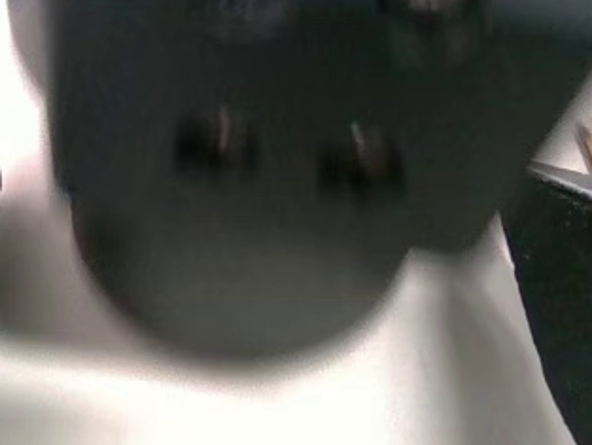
What depth would a depth sensor at the camera report for pixel (x=441, y=305)?
Options: 5.5 centimetres | 10.4 centimetres
10.4 centimetres
In this image, which is closer: pixel (x=394, y=216) or pixel (x=40, y=404)?
Options: pixel (x=394, y=216) | pixel (x=40, y=404)
pixel (x=394, y=216)
Depth of pixel (x=25, y=264) from the viewer?
Options: 65.8 centimetres | 18.1 centimetres | 9.5 centimetres | 34.5 centimetres
9.5 centimetres
